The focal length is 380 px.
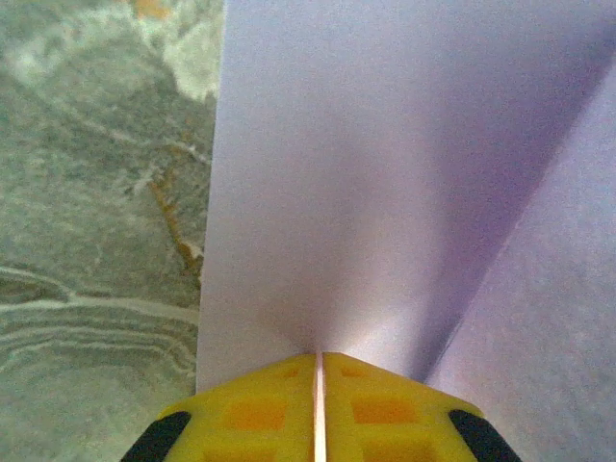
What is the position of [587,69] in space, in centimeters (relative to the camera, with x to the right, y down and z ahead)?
(4.7, -2.8, 6.4)

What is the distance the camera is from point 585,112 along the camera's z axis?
6.8 cm

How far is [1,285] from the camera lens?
4.4 cm

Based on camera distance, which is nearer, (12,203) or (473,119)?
(12,203)

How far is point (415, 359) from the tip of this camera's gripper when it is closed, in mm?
26

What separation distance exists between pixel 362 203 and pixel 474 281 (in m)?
0.042

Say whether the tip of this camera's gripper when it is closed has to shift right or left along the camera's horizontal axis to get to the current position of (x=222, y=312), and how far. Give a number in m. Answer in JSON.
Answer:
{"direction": "left", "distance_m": 0.017}

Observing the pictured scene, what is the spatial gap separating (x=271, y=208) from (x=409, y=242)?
30mm

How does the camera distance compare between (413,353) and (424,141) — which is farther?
(413,353)

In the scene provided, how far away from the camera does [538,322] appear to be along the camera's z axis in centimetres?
7.1

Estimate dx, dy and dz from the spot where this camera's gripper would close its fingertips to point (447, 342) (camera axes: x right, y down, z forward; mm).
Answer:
(34, -6, 5)

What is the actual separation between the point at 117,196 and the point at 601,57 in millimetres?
80

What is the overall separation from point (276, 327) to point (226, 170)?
0.034 meters

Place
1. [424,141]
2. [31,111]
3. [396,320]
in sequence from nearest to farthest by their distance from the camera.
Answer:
[31,111], [424,141], [396,320]

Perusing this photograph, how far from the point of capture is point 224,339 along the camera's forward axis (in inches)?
2.68

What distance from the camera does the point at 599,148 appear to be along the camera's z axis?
0.219ft

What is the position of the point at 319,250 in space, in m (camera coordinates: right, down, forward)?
(0.001, 0.003, 0.065)

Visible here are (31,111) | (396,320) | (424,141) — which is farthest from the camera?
(396,320)

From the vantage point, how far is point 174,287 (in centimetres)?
5.8

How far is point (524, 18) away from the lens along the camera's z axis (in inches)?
2.18

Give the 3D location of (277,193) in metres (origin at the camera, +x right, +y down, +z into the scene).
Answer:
(-0.005, -0.006, 0.055)

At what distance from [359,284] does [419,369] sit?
0.044m

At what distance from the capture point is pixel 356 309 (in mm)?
77

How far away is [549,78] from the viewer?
0.062 m

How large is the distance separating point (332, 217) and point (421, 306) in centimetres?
3.7
